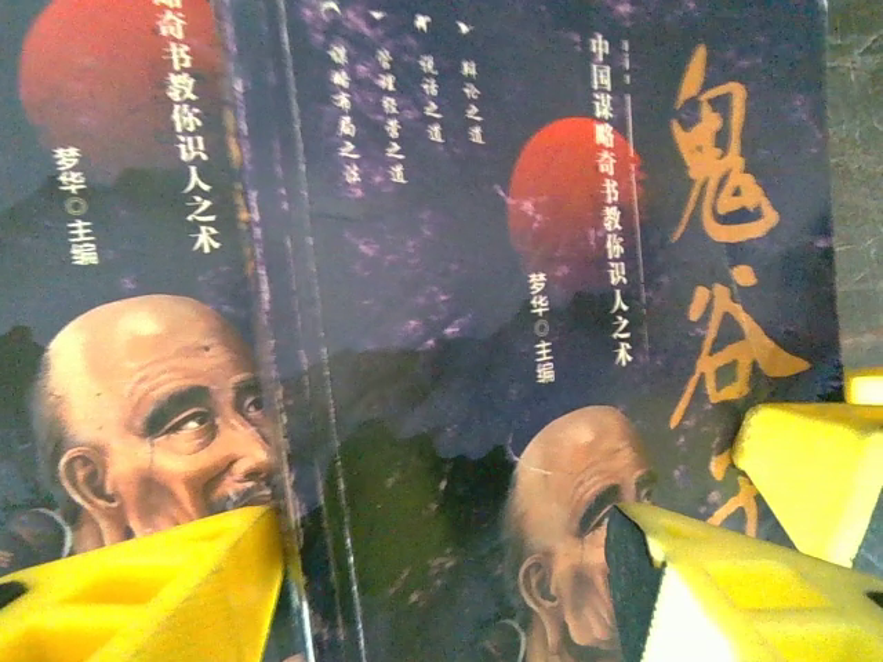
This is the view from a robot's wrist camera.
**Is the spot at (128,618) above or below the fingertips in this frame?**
The spot at (128,618) appears below the fingertips in the frame.

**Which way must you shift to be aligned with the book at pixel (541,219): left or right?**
My answer: right.

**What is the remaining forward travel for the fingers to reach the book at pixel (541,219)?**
Looks like 0.036 meters.

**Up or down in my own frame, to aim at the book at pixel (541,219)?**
Should be up.

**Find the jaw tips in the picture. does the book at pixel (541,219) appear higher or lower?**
The book at pixel (541,219) is higher in the picture.

